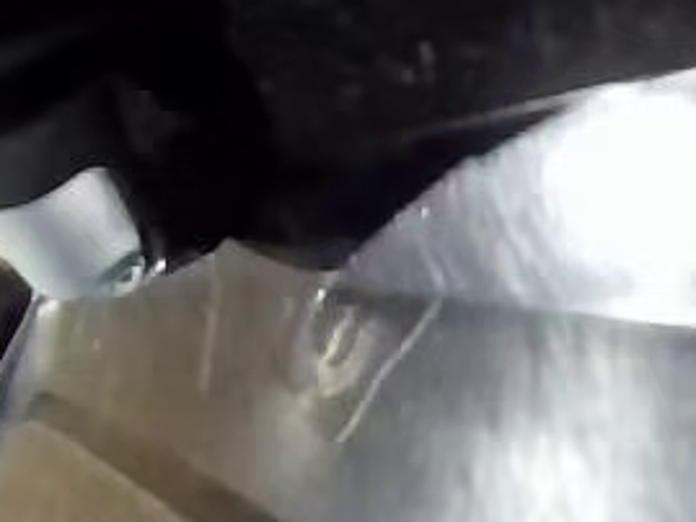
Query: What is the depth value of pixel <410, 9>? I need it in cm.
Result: 7.0 cm
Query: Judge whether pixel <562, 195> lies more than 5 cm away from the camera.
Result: yes
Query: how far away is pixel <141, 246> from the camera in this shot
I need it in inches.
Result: 3.5 in
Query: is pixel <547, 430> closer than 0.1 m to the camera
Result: yes
